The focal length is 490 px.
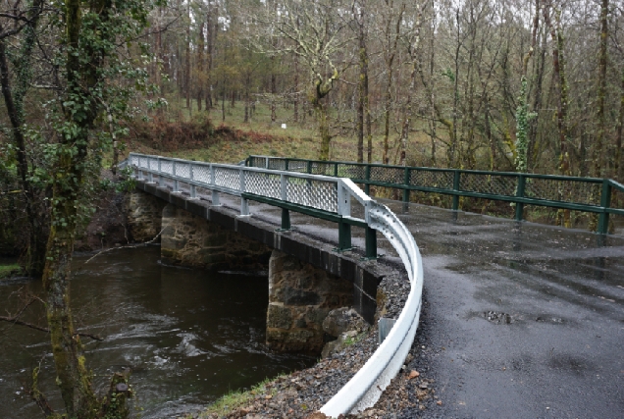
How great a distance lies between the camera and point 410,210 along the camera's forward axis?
12.0 meters

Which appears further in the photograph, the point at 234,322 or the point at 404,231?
the point at 234,322

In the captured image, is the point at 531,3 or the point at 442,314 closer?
the point at 442,314

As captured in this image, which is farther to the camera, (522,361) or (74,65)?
(74,65)

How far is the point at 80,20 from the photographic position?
20.4 feet

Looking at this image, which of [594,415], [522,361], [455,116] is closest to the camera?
[594,415]

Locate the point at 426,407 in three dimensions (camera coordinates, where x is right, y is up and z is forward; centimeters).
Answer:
(70, -121, 298)

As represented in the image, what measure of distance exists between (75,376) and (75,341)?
0.42 meters

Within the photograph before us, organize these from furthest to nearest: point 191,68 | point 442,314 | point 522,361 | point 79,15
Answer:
point 191,68, point 79,15, point 442,314, point 522,361

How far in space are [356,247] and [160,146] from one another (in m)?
28.0

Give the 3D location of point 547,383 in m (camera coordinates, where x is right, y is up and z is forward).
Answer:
(1.59, -1.17, 3.29)

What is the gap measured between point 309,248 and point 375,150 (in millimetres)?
28186

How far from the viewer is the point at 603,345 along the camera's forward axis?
3.89 meters

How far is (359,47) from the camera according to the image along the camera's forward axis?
19188mm

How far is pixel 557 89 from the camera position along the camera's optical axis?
20156 mm

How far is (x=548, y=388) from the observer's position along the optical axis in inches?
127

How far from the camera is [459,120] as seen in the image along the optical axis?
23.9 m

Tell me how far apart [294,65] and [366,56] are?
61.1 feet

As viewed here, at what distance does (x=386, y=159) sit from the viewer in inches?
782

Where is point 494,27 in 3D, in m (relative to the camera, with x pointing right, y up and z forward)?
(7.92, 7.90, 21.22)

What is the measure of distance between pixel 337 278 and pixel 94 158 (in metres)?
4.04

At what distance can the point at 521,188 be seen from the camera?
9672 mm

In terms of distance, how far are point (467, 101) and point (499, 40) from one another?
2.66 metres
